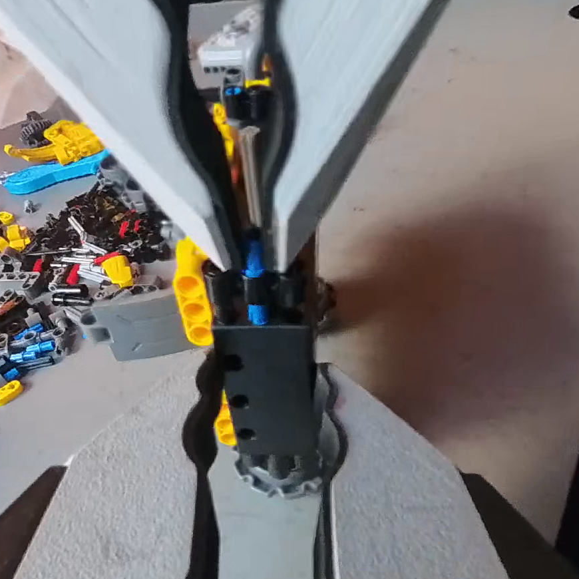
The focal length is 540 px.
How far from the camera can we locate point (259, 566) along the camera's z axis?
16.8cm

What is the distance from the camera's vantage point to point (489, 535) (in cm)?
7.6

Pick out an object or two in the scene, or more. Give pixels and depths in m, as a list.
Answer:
- small brick assembly [254,272]: 0.118 m
- grey table [492,188]: 0.317 m

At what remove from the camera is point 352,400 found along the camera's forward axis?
0.111m

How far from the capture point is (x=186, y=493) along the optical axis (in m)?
0.083

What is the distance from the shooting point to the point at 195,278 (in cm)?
12.9

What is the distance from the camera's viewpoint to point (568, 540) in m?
0.275

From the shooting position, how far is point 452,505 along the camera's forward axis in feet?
0.267

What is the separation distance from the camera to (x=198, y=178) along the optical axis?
92mm

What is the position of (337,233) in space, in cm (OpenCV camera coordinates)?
(2.6, -2.4, 31.1)
